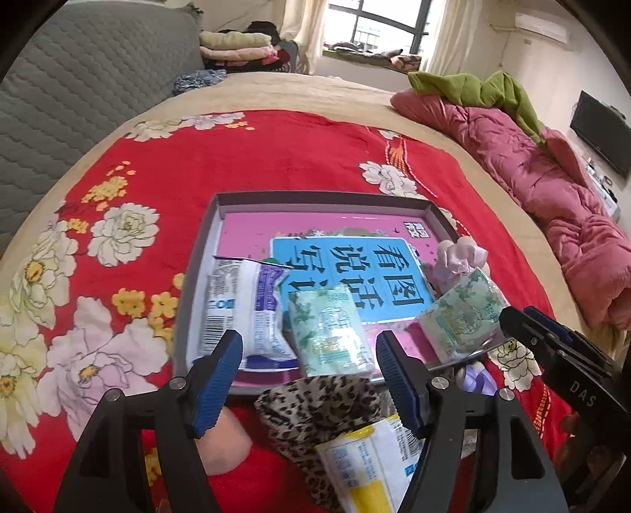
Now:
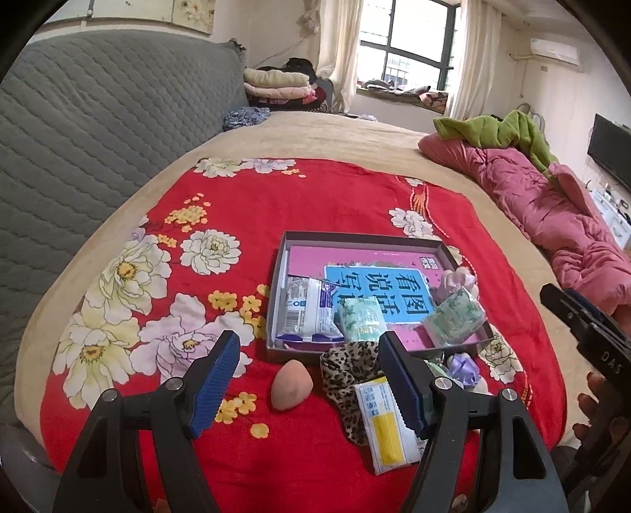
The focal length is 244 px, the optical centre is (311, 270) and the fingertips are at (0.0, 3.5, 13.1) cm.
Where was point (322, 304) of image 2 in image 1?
[259, 304]
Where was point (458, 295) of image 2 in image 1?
[472, 281]
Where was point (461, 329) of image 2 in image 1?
[477, 332]
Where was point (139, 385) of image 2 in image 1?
[50, 429]
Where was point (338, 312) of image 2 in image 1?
[288, 313]
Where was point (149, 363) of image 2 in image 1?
[53, 400]
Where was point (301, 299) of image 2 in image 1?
[228, 296]
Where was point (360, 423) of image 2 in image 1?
[331, 491]
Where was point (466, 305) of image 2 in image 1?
[484, 297]
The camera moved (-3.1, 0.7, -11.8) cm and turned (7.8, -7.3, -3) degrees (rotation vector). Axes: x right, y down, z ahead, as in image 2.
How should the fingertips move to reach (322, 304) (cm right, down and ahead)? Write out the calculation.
In image 1: (259, 304)
Lens distortion: small
With the camera's turn undone = (259, 304) rotated by (-7.8, 7.3, 3) degrees = (287, 336)
Shift in x = 287 - 322 = -35 px
Pixels from centre = 287 - 311 = -24 px
Depth = (focal length * move right - pixels from centre * move ahead) / shift = (244 * (-3.1) - (-24) * (-11.8)) / (-35) = (-756.4 - 283.2) / (-35) = -1039.6 / (-35) = 29.7 cm
Right of the camera = (x - centre x) * depth / focal length = (322 - 311) * 29.7 / 244 = 1.3 cm
Down from the camera = (y - centre y) * depth / focal length = (304 - 270) * 29.7 / 244 = 4.1 cm
Offset = (right, down, depth) - fingertips = (1.3, 4.1, 29.7) - (0.0, 3.5, 13.1) = (1.3, 0.6, 16.6) cm
Would the fingertips close on that exact spot? no
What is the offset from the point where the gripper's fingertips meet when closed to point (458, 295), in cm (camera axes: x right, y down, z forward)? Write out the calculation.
In image 1: (472, 281)
Lens distortion: significant, but it mostly cancels in the depth
With the camera's turn undone = (472, 281) rotated by (-7.8, 7.3, 3) degrees = (523, 328)
Shift in x = 523 - 458 = 65 px
Pixels from centre = 523 - 311 = 212 px
Depth = (focal length * move right - pixels from centre * move ahead) / shift = (244 * (-3.1) - 212 * (-11.8)) / 65 = (-756.4 - (-2501.6)) / 65 = 1745.2 / 65 = 26.8 cm
Right of the camera ≈ 18.6 cm
Down from the camera ≈ 3.2 cm
Offset = (right, down, depth) - fingertips = (18.6, 3.2, 26.8) - (0.0, 3.5, 13.1) = (18.6, -0.3, 13.7) cm
Would the fingertips close on that exact spot? no
